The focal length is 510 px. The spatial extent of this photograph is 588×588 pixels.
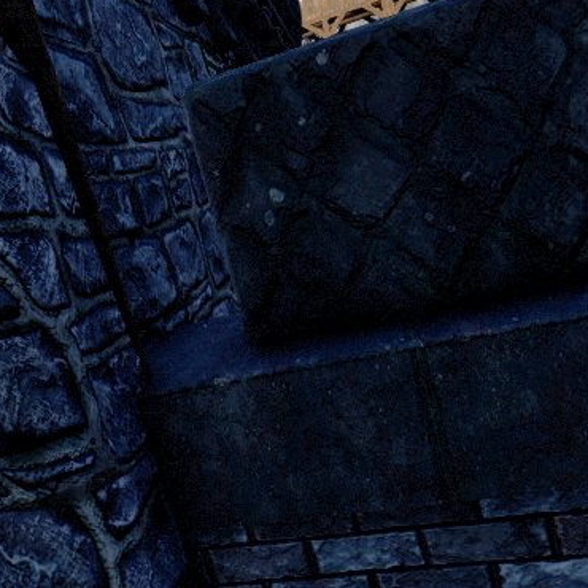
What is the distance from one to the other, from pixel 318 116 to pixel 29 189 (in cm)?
94

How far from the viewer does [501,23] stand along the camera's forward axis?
1561 mm

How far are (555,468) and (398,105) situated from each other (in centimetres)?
121

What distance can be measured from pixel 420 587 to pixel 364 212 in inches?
49.8

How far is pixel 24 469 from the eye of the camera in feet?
4.86

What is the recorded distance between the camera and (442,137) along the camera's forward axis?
1.66 metres

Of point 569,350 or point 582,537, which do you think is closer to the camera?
point 569,350

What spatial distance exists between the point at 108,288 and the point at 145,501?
72cm

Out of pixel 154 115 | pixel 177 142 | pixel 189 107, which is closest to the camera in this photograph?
pixel 189 107

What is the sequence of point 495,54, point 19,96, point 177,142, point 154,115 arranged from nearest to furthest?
point 19,96, point 495,54, point 154,115, point 177,142

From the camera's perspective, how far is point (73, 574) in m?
1.55

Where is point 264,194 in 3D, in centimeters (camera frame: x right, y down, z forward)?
(-11, -36, 178)

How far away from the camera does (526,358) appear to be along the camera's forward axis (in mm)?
1524

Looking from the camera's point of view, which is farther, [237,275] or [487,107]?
[237,275]

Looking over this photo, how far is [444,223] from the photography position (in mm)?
1730

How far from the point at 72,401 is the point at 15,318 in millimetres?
292

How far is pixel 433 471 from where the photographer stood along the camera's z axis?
1652 millimetres

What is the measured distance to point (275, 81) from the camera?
1.68 meters

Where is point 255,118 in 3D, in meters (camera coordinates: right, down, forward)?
(-0.14, -0.61, 1.72)

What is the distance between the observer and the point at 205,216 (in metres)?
3.50

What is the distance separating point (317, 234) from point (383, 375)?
1.77ft

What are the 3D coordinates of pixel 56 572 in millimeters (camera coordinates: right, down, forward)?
(-735, 852, 1557)

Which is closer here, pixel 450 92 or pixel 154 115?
pixel 450 92
